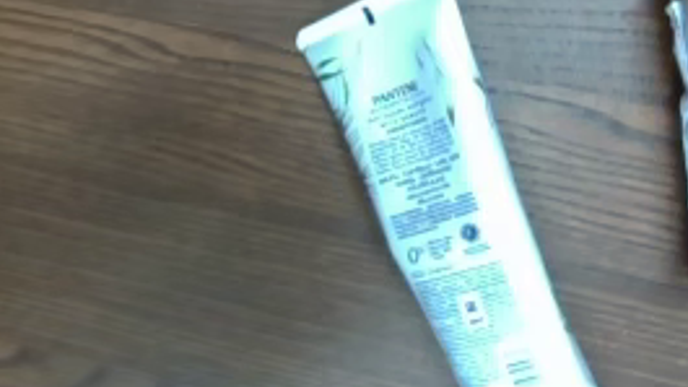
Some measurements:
The photo places the point at [84, 196] at a depth of 0.387 m.
The camera's distance to the point at [356, 110] comes out to 0.358 m.
Seen from the camera, the point at [138, 222] lies at a depth of 0.388 m.
Measured from the camera, the point at [621, 128] is 0.377 m away.
The segment joining the point at [84, 196] and the point at [138, 222] has a length of 0.029 m.
The distance from the camera to the point at [447, 383] is 0.395 m.
The point at [279, 261] lies at roughly 0.389 m from the camera.
